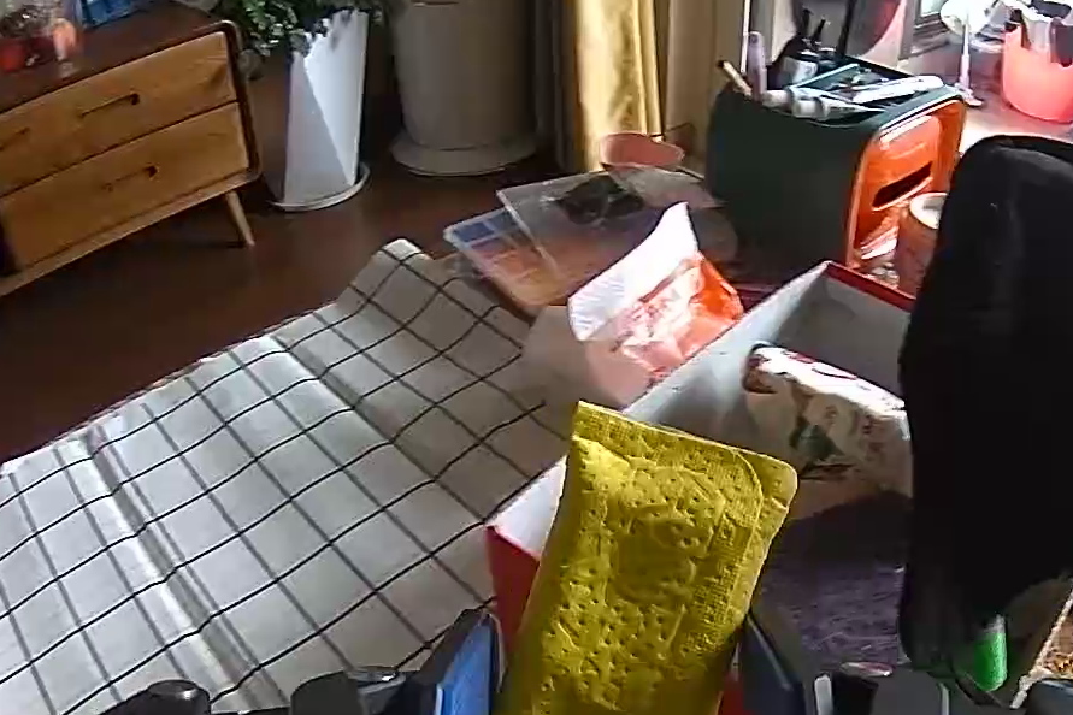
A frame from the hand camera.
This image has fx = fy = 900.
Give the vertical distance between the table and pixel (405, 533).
Its height is 0 millimetres.
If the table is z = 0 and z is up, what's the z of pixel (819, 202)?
Its height is 78 millimetres.
